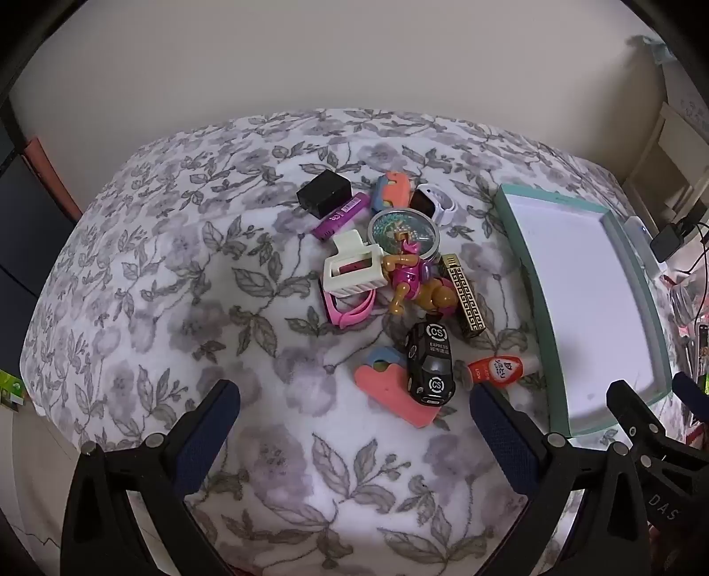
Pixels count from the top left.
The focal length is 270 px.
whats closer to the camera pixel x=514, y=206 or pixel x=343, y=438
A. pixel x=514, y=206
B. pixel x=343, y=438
B
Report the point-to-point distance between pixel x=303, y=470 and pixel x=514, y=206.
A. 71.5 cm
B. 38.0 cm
B
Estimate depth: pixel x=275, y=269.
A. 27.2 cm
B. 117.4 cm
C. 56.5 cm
A
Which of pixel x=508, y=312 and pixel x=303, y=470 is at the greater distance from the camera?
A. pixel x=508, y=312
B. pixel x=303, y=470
A
